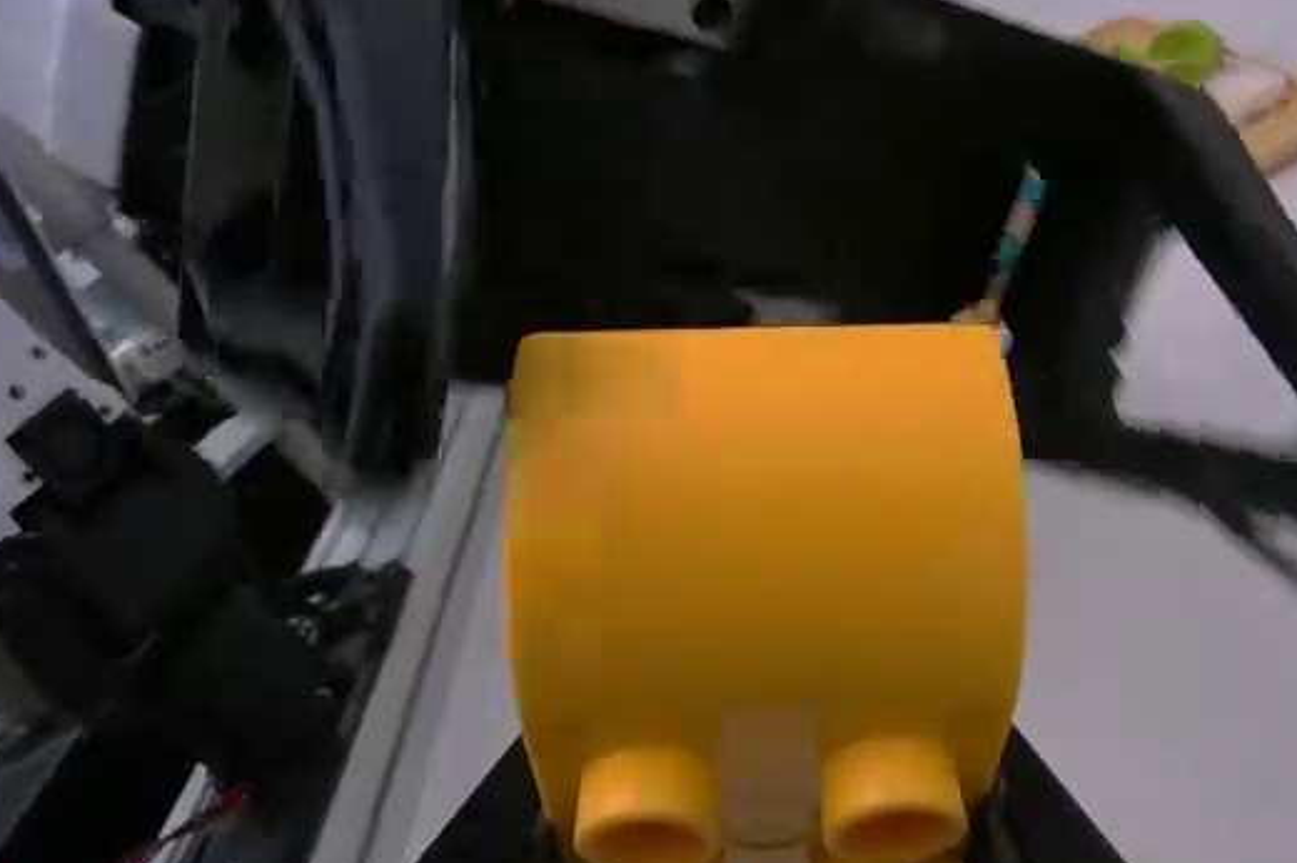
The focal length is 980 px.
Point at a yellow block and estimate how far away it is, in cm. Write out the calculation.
Location: (766, 532)
Endpoints: (510, 651), (1023, 637)
Size in pixels = sqrt((1023 - 510)**2 + (651 - 637)**2) = 513 px
Physical size ~ 3.4 cm
Depth = focal length * physical size / size in pixels = 980 * 3.4 / 513 = 6.5 cm
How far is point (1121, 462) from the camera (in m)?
0.137
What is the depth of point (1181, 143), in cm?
13.2
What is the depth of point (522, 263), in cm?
13.6
